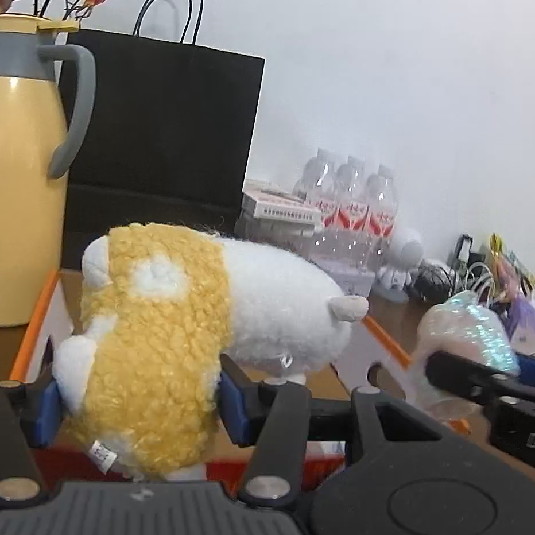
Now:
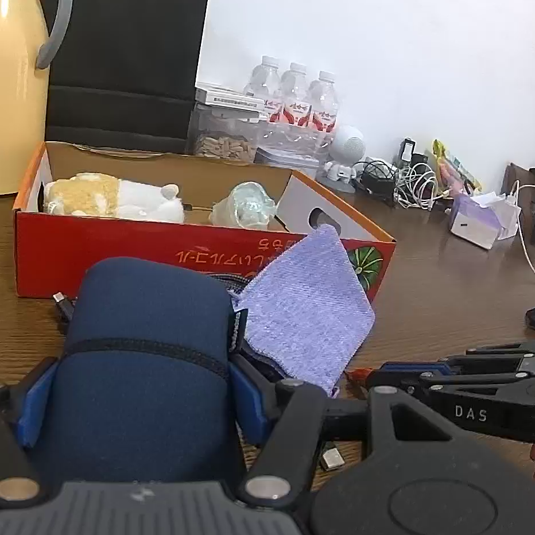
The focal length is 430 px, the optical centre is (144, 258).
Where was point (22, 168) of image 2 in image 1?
[33, 295]
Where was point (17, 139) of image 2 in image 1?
[27, 257]
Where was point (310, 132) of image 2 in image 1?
[366, 237]
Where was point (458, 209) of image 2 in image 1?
[518, 320]
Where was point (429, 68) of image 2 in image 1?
[490, 153]
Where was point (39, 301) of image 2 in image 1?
hidden
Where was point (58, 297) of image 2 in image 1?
hidden
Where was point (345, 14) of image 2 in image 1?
[407, 96]
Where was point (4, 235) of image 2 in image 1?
hidden
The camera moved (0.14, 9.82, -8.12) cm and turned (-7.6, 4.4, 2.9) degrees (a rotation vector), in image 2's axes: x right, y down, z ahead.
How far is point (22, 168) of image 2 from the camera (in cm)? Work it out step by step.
Same point in image 1: (33, 295)
Lens distortion: too large to triangulate
Depth by eye: about 50.4 cm
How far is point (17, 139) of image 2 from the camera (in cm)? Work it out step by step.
Same point in image 1: (27, 257)
Lens distortion: too large to triangulate
Depth by eye: about 48.5 cm
